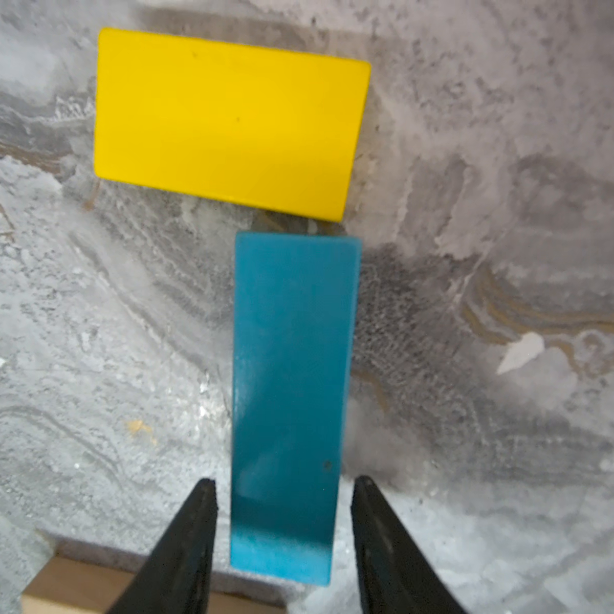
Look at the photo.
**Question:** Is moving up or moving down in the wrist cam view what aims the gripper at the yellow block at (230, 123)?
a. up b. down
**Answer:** a

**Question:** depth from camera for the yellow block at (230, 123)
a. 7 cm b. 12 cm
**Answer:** a

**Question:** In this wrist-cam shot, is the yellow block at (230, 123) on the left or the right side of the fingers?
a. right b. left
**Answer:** b

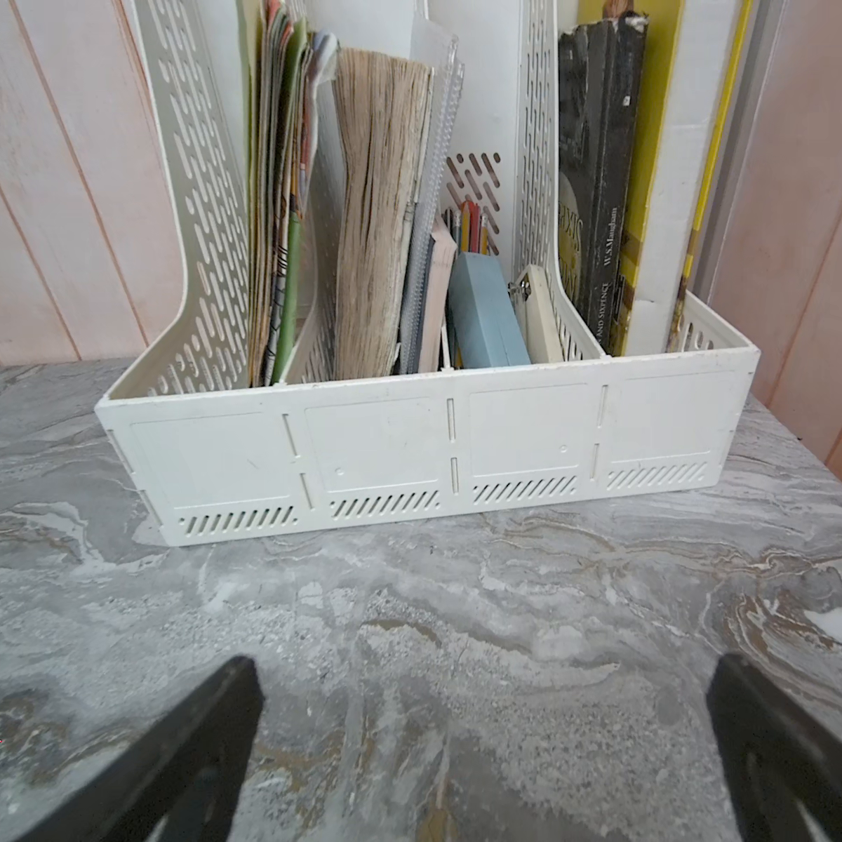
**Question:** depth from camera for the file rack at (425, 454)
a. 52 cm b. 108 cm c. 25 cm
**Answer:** c

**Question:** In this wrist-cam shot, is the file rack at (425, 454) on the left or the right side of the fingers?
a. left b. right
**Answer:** a

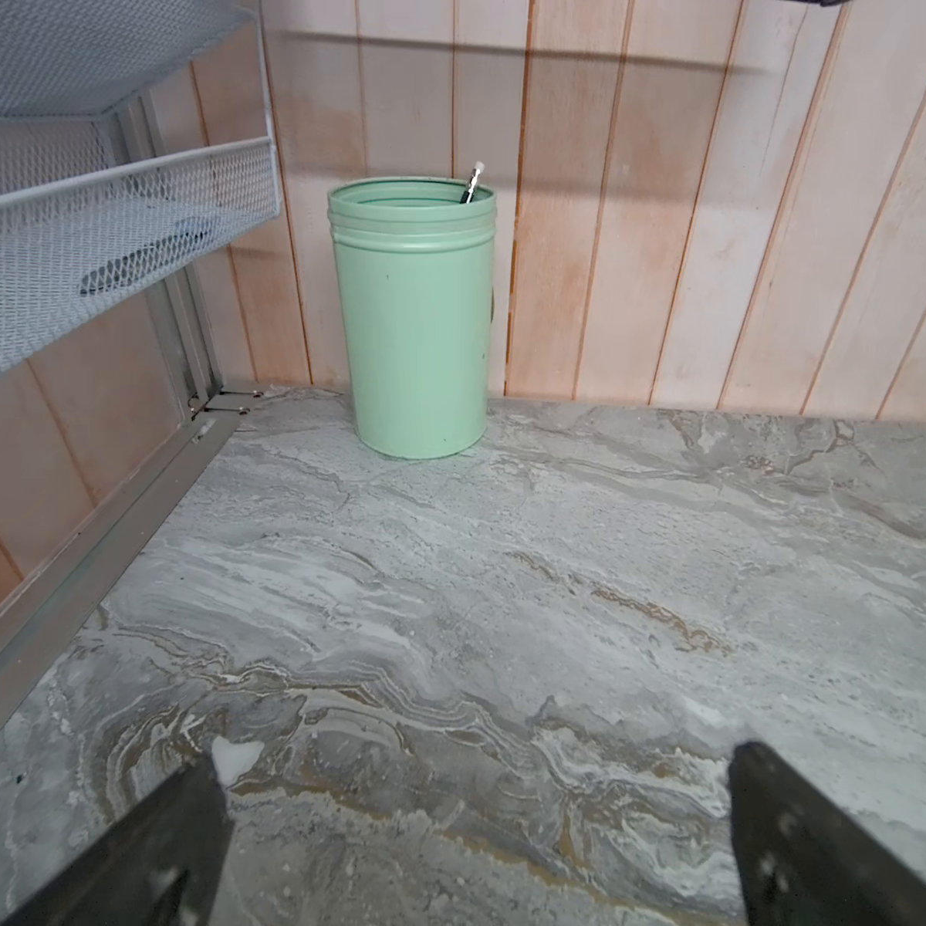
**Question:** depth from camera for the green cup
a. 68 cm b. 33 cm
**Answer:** b

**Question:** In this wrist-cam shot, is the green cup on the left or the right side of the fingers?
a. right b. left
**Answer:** b

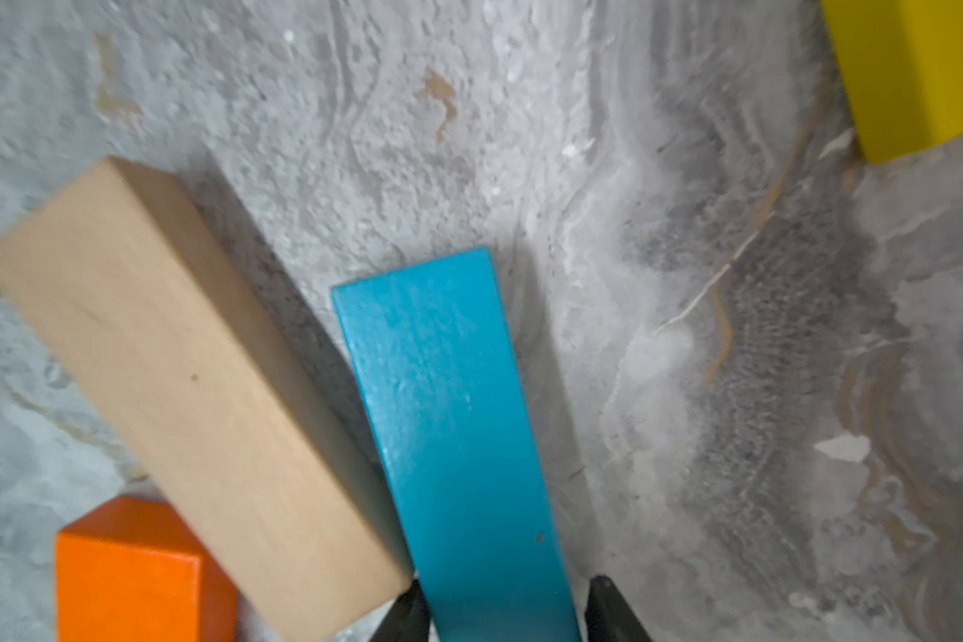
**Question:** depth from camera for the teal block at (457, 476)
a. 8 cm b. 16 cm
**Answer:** a

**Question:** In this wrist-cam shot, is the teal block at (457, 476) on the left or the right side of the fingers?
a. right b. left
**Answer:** b

